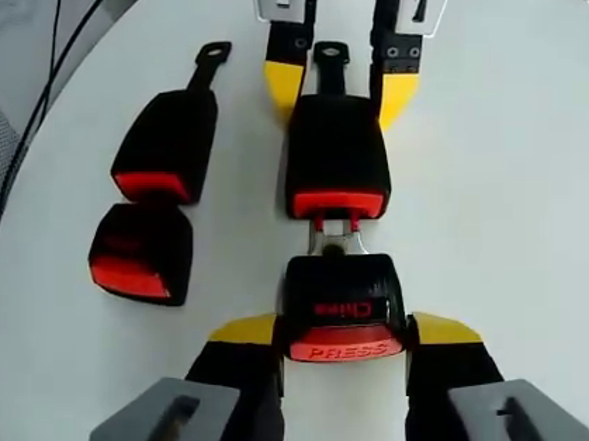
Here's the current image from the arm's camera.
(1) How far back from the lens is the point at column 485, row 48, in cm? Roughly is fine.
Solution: 22 cm
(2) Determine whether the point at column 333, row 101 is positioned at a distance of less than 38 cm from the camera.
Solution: yes
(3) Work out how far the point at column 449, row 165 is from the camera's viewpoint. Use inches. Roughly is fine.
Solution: 7 in
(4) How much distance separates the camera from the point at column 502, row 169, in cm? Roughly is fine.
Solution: 17 cm
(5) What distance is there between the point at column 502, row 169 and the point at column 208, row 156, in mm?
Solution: 194 mm
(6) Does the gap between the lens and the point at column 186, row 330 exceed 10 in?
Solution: no
